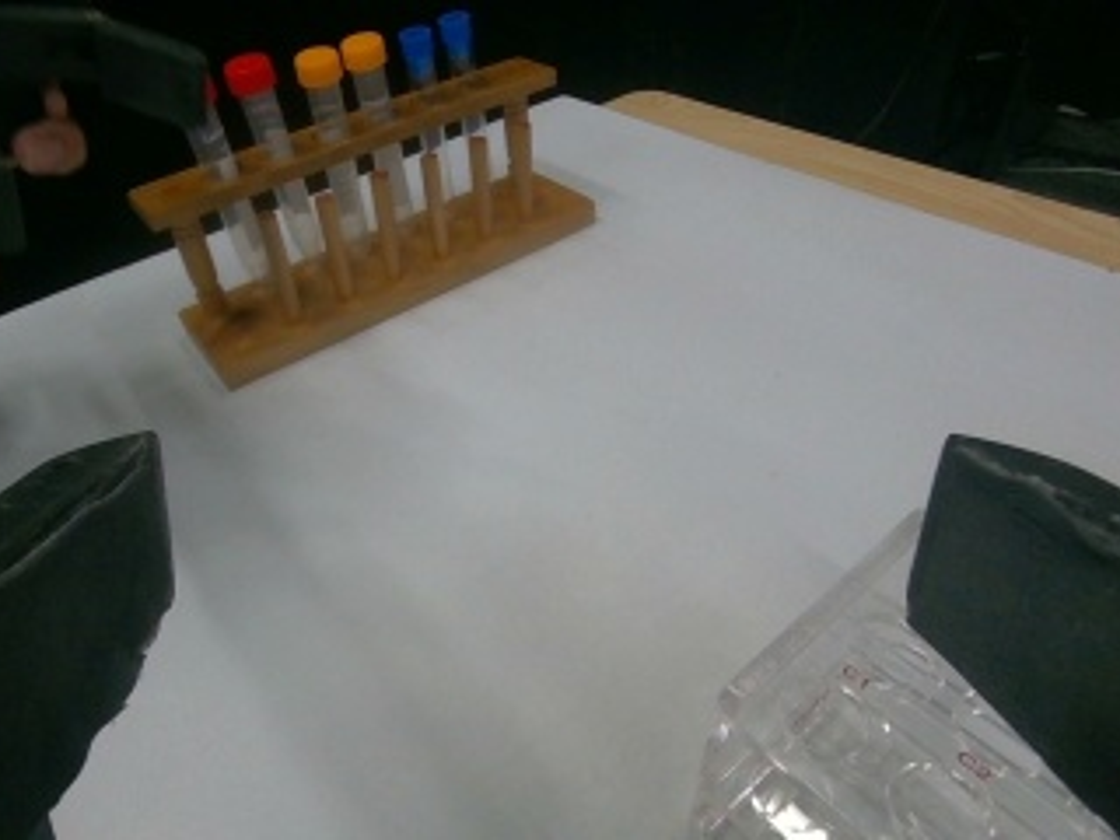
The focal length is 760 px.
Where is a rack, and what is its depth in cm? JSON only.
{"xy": [257, 323], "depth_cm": 39.4}
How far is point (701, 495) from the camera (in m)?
0.294
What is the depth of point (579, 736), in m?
0.229
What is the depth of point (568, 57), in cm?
138.9
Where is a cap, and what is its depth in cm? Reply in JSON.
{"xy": [246, 68], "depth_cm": 33.7}
